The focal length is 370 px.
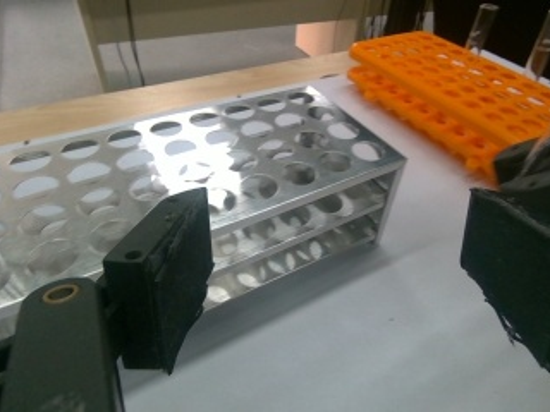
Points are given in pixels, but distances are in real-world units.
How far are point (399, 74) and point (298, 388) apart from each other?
0.298 m

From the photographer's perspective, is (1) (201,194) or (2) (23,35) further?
(2) (23,35)

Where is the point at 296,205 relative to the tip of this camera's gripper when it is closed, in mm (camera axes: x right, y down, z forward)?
(-6, -2, 76)

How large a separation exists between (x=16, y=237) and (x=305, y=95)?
0.617 ft

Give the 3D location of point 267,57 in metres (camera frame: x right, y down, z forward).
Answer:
(-0.042, -0.857, 2.156)

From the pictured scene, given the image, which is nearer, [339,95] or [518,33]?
[339,95]

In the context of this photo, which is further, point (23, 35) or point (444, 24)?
point (23, 35)

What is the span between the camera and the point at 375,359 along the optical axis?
20.0cm

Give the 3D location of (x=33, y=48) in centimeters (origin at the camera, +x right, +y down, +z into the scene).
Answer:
(-134.8, -88.1, 216.4)

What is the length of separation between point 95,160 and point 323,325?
6.03 inches

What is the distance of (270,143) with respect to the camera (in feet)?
0.708

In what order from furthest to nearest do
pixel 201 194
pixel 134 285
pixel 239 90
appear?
pixel 239 90
pixel 201 194
pixel 134 285

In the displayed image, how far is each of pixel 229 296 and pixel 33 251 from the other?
9.6 cm

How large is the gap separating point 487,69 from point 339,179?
0.960ft

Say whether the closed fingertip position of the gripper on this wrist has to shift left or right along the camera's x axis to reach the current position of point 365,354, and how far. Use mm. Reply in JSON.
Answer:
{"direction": "right", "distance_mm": 33}

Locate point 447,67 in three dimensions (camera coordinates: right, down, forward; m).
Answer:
(0.179, -0.143, 0.374)

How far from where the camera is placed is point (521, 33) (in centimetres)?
103.7

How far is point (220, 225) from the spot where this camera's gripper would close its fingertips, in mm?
72

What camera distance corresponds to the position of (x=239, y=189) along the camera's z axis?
0.186 m

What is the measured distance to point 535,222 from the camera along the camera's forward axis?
0.242 ft

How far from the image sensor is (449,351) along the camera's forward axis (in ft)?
0.669

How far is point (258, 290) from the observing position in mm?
230

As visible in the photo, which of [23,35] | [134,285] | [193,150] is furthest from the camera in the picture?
[23,35]

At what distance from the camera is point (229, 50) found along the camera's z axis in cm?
219.6

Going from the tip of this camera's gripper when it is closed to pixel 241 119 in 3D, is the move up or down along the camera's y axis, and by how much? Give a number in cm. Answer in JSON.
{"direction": "up", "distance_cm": 5.6}

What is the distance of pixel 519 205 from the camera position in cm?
8.2

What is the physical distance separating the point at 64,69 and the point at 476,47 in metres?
2.149
